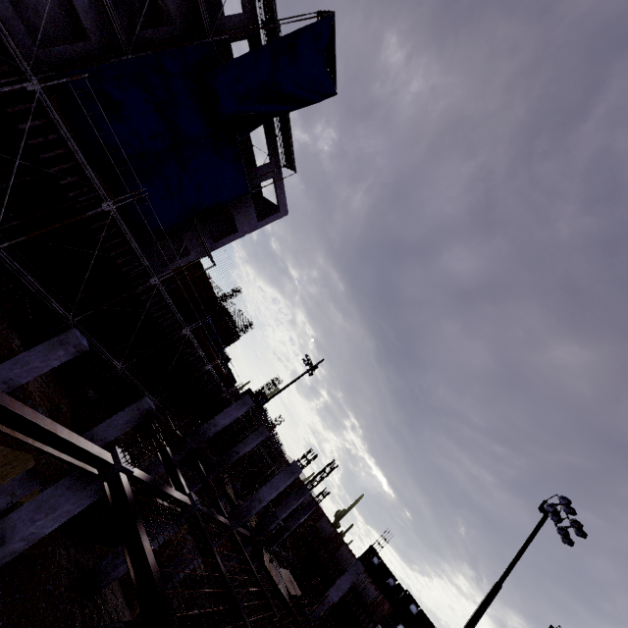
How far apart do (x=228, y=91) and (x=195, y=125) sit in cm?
244

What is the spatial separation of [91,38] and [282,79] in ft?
30.1

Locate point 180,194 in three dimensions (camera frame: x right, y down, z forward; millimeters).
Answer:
(-7905, -7036, 18531)

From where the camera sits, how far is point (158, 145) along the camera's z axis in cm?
1644

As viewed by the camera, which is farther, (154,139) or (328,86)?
(328,86)

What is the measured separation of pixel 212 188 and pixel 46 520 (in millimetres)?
17680

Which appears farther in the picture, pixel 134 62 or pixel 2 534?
pixel 134 62

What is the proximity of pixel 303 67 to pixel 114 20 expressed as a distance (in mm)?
9717

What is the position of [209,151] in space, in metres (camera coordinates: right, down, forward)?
(-6.06, -9.42, 18.22)

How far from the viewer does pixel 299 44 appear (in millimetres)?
17734

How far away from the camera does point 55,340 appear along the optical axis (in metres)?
10.2

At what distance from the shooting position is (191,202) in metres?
19.2

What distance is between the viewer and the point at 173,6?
15.1m

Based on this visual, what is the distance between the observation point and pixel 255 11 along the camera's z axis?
17.2 meters

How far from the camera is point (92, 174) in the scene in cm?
1147

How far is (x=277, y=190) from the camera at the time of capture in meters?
24.7

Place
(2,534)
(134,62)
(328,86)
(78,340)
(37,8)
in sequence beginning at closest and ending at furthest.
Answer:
(2,534) < (78,340) < (134,62) < (37,8) < (328,86)

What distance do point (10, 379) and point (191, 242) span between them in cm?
1488

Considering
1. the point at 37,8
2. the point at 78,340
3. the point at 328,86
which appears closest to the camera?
the point at 78,340

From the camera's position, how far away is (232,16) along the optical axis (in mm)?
16734

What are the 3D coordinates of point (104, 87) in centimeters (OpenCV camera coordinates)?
(-929, -1003, 1392)

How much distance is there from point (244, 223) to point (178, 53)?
36.2 ft

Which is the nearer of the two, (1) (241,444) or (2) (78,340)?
(2) (78,340)
